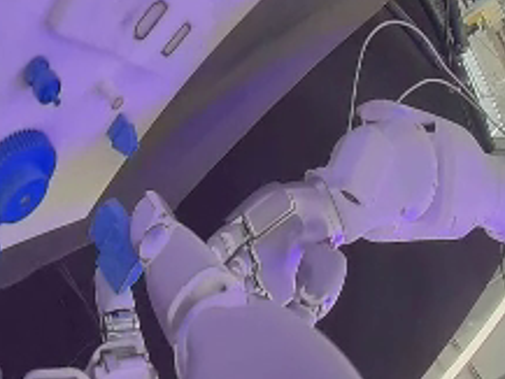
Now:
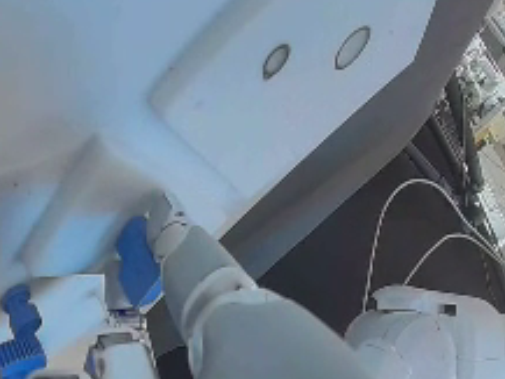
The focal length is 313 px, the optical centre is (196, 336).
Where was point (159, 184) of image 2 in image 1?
out of view
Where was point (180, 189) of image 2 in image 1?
out of view
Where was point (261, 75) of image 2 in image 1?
out of view
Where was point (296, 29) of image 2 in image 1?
out of view
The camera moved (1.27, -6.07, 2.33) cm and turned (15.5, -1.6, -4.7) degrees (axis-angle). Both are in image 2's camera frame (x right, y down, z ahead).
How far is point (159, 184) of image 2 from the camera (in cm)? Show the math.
Same point in image 1: out of view, so can't triangulate
Depth ~ 12.4 cm
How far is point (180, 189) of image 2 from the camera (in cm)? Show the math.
Same point in image 1: out of view, so can't triangulate
Depth ~ 13.9 cm
